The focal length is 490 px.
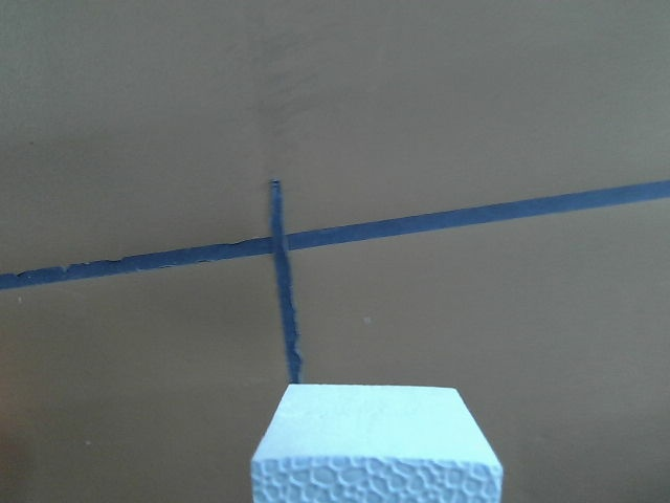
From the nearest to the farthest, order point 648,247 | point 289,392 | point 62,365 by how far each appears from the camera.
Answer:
point 289,392 < point 648,247 < point 62,365

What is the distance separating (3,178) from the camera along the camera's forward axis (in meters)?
0.30

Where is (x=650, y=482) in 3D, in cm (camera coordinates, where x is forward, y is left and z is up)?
(28.7, -18.7, -13.5)

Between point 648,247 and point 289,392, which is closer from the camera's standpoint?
point 289,392

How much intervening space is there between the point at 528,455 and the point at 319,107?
0.24 metres

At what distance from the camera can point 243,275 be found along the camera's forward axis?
0.29m

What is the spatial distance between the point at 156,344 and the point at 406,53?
0.23 meters

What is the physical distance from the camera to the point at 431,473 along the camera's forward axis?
10.8 cm

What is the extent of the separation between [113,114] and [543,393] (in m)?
0.31

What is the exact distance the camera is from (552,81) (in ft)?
0.91

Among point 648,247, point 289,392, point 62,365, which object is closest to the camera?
point 289,392

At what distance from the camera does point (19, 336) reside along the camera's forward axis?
30.5cm

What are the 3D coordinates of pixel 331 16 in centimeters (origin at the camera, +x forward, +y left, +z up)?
(28.3, 0.2, 13.8)

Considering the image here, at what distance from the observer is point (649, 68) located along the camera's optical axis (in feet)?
0.90

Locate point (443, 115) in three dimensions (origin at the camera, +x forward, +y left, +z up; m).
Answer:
(0.282, -0.062, 0.080)

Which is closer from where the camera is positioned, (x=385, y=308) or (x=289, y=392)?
(x=289, y=392)

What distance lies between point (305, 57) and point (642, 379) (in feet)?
0.90

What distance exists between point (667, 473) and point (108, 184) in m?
0.38

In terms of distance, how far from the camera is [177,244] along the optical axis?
0.30 metres

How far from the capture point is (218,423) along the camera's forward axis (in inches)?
11.82

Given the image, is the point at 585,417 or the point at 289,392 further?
the point at 585,417

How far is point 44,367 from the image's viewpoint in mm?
305

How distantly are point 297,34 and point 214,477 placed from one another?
27.3cm
